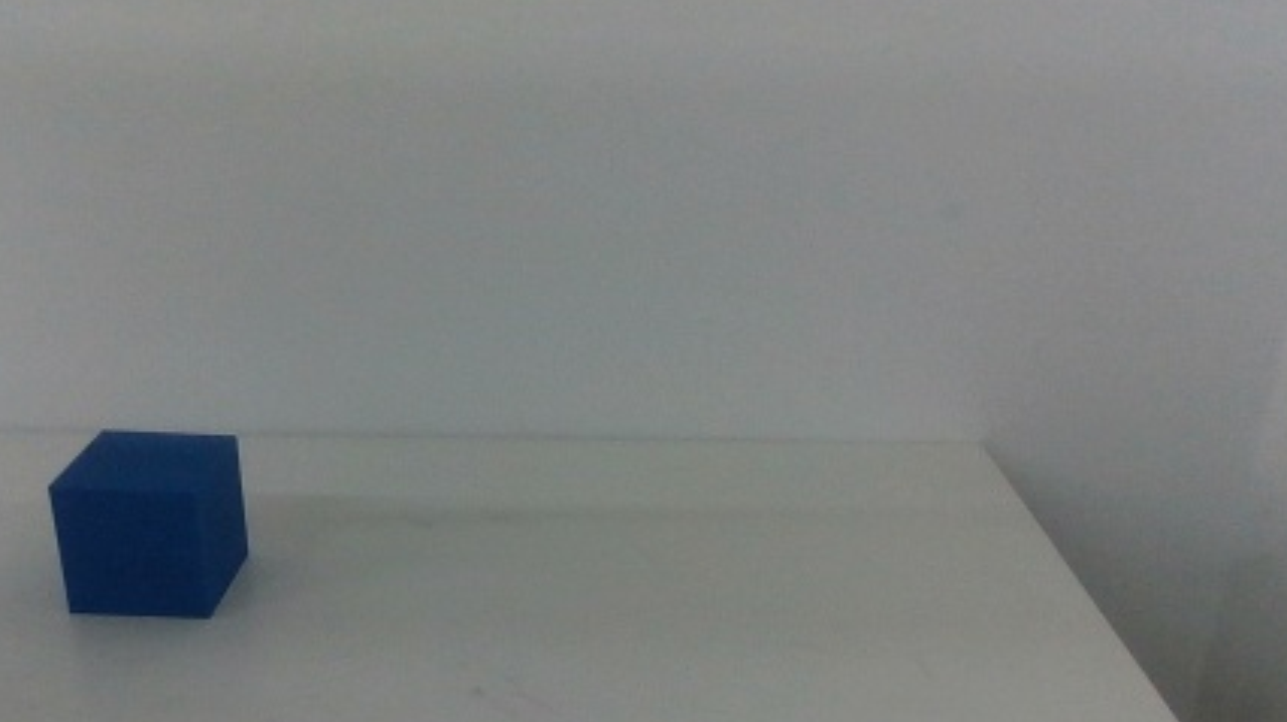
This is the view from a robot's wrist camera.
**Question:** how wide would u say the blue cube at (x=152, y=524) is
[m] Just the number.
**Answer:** 0.070

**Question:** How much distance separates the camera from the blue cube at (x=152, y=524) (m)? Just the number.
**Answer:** 0.481

